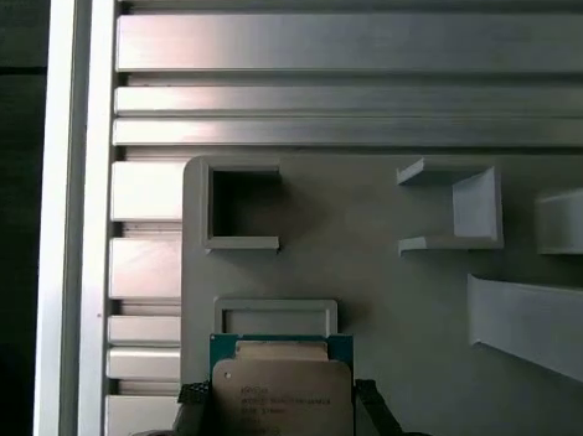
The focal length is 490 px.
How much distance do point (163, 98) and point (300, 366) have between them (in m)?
0.17

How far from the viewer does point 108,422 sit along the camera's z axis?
0.792 feet

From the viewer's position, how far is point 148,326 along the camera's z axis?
24.6cm

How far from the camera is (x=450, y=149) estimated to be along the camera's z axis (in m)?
0.26

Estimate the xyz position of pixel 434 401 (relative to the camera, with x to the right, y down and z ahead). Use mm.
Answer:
(69, 89, 245)

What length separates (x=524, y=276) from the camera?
0.826 feet

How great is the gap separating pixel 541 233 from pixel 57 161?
0.25 metres

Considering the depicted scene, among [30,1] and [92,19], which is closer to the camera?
[92,19]

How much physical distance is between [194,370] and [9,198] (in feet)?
3.35

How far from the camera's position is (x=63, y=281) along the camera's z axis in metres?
0.24

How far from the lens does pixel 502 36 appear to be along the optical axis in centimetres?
26.6

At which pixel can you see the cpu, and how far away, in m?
(282,421), 0.150 m

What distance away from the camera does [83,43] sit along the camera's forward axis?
0.837ft

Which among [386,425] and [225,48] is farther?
[225,48]

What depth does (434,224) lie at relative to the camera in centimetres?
25.1

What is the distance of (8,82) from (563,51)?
116.9 cm

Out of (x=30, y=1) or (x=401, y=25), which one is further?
(x=30, y=1)

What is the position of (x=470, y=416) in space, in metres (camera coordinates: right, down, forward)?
(0.086, 0.096, 0.245)
